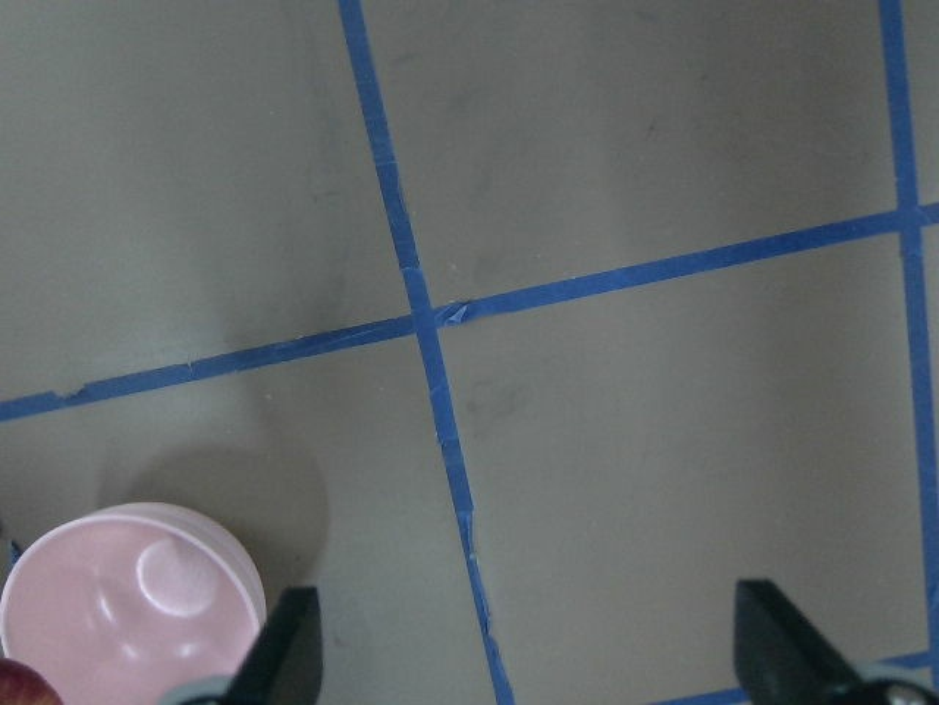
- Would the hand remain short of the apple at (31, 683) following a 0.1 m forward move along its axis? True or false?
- false
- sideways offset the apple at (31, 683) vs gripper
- left by 0.165 m
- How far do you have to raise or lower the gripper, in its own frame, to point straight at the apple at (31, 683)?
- down by 0.063 m
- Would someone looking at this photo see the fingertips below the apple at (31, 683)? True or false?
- false
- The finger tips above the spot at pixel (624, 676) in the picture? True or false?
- true
